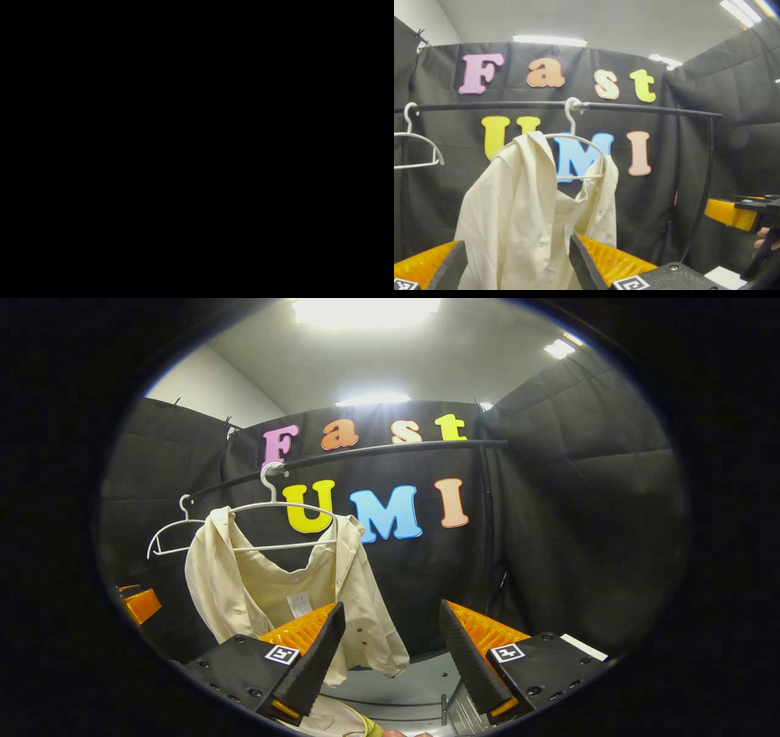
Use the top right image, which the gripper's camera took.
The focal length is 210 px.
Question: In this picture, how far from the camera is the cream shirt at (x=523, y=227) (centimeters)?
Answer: 32.5 centimeters.

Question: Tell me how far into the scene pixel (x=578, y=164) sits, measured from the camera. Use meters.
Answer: 1.200 meters.

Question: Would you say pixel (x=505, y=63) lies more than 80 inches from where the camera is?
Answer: No.

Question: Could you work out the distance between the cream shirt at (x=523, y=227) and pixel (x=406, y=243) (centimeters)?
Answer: 113.3 centimeters.

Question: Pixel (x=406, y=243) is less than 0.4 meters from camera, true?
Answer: No.

